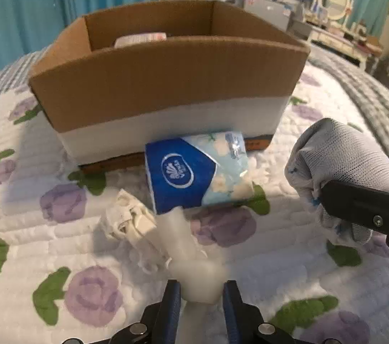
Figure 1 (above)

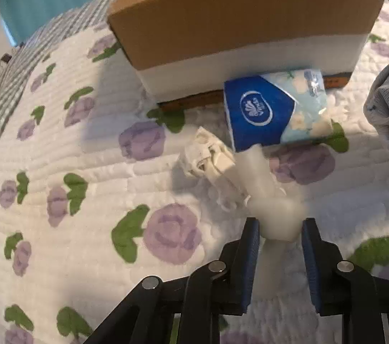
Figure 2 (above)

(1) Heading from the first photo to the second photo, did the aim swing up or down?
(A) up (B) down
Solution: B
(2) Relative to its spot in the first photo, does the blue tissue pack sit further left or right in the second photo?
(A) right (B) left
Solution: A
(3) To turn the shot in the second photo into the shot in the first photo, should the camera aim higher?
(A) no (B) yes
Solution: B
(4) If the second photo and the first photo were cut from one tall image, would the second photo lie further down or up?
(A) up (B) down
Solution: B
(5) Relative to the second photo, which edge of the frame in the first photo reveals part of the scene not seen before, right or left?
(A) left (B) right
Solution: B
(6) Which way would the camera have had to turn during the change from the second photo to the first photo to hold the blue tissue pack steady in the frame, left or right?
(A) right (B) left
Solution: B
